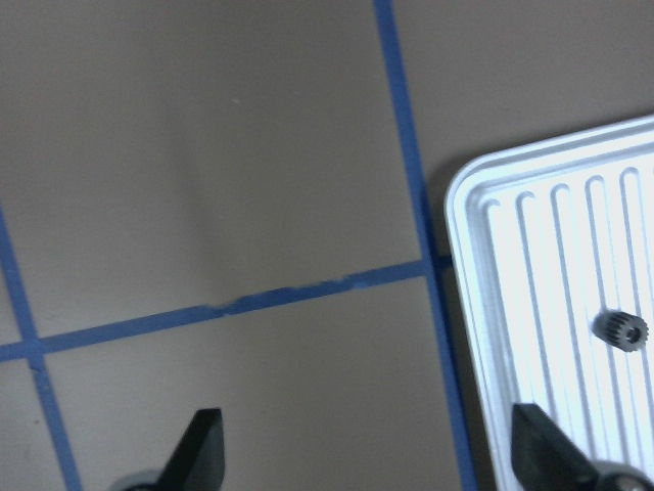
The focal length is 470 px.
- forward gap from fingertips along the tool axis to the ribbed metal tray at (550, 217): 4.7 in
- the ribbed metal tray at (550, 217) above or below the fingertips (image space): above
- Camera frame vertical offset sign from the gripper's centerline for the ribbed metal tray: up
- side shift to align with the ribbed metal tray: 4.6 in to the right
